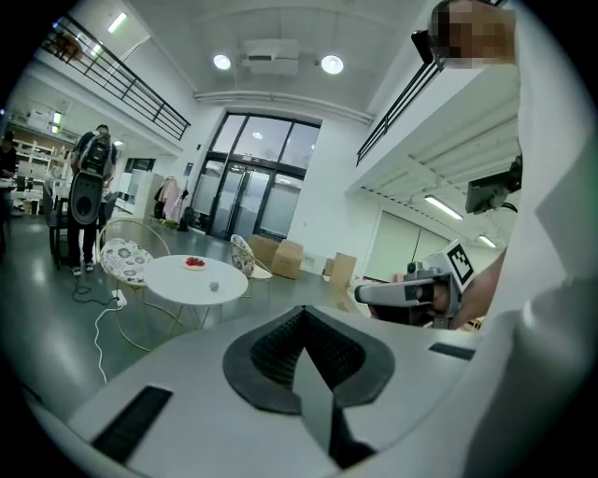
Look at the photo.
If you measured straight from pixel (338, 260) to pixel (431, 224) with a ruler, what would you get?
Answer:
136.7 in.
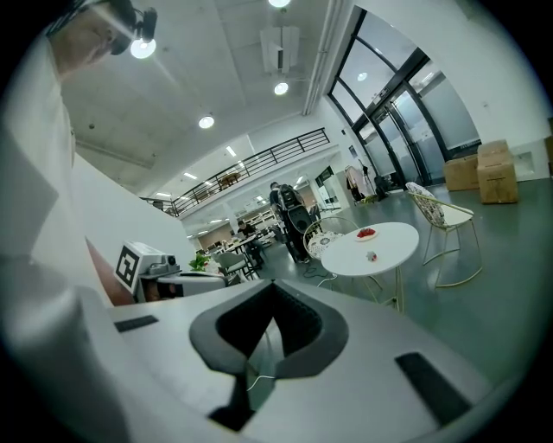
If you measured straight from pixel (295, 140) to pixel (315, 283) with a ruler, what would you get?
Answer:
208.5 in.
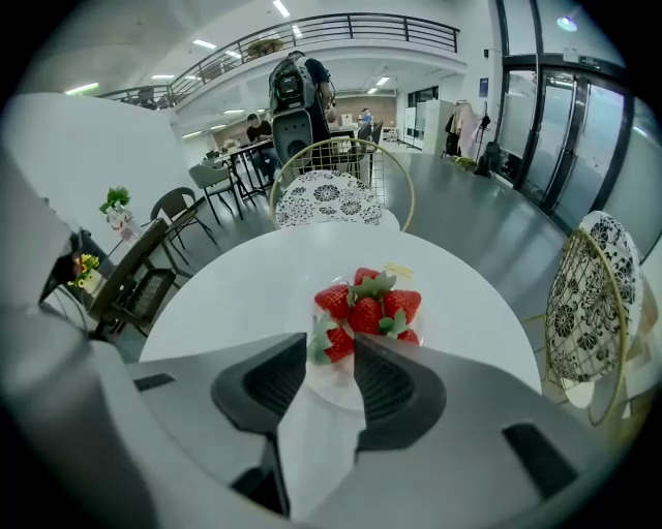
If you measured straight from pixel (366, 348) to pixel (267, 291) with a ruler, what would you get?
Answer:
5.6 in.
